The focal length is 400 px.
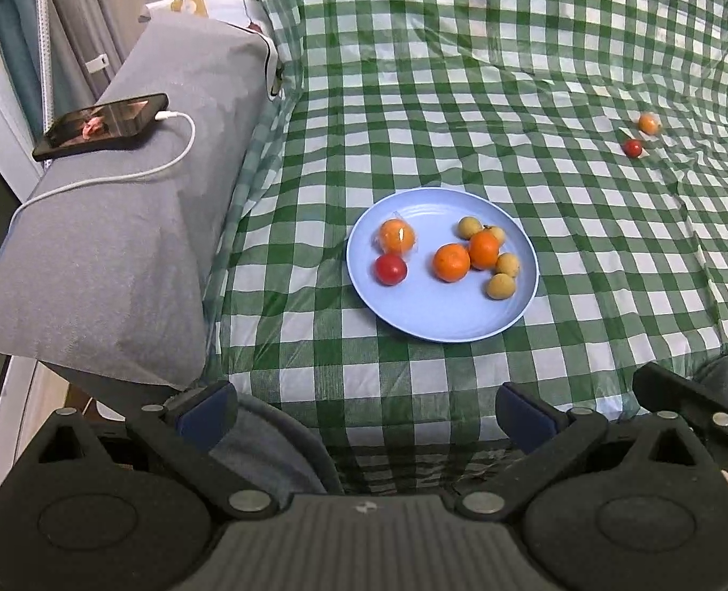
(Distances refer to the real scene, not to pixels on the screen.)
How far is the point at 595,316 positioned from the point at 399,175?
288 millimetres

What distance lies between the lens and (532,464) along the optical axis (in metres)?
0.07

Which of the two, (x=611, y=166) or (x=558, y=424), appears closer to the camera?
(x=558, y=424)

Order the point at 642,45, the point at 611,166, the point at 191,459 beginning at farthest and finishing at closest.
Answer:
1. the point at 642,45
2. the point at 611,166
3. the point at 191,459

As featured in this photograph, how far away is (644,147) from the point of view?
513 mm

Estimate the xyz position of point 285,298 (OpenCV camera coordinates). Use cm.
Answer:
(-7.6, 0.3, 38.2)

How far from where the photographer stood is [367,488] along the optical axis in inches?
15.98

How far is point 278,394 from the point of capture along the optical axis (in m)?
0.34

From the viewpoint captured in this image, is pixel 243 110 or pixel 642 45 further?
pixel 642 45

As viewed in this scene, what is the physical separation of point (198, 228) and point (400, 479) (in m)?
0.33

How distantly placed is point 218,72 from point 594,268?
0.50 metres

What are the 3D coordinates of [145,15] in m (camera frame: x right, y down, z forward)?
(-0.352, -0.445, 0.444)

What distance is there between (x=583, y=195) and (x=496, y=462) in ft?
1.17

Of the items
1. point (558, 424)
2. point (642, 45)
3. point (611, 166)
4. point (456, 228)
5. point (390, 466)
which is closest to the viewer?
point (558, 424)

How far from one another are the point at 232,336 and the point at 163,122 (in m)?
0.22

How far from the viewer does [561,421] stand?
0.09m

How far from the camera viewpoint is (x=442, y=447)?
13.51 inches

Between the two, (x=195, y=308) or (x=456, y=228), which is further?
(x=456, y=228)

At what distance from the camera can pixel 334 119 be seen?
1.799 ft

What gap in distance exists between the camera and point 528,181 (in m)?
0.48

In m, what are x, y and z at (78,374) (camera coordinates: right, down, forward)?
(-0.207, 0.059, 0.230)

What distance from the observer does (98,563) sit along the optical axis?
0.122 feet

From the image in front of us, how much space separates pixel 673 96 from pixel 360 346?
32.85 inches
